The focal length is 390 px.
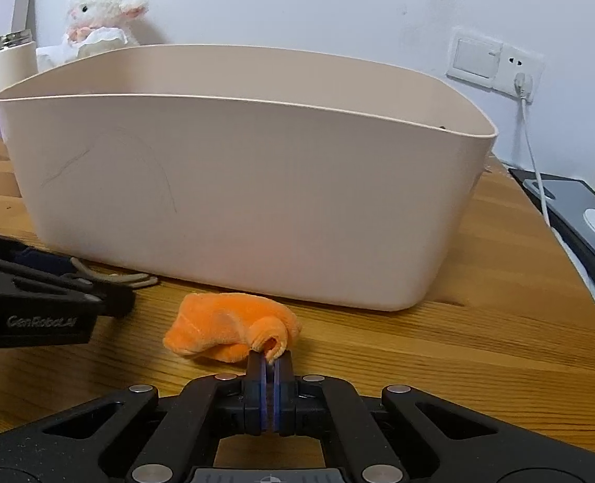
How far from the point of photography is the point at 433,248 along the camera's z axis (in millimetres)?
188

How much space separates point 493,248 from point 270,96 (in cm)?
23.6

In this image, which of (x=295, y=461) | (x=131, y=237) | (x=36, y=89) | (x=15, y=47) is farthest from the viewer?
(x=15, y=47)

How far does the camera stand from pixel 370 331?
0.21 metres

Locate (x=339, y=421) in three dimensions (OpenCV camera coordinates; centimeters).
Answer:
(0.9, 3.7, 7.4)

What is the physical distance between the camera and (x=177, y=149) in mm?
158

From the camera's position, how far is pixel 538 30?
1.644 feet

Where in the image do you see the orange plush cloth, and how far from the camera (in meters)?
(228, 325), 0.140 meters

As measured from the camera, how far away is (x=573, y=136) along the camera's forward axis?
0.59 m

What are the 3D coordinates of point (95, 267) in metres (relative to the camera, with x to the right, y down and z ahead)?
(-0.127, 0.015, 0.223)

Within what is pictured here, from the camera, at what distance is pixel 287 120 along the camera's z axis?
14.8 centimetres

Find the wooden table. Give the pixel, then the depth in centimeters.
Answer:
(455, 348), 20.8 centimeters

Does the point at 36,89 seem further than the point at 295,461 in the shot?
Yes

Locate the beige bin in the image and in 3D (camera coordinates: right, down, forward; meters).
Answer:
[252,197], at (-0.020, -0.020, 0.171)

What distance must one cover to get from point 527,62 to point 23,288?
0.73m

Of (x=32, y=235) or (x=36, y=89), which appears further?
(x=32, y=235)

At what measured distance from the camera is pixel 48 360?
0.545 feet

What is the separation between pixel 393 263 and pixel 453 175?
55mm

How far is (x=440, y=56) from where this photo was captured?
1.851 ft

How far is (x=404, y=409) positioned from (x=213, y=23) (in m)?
0.66
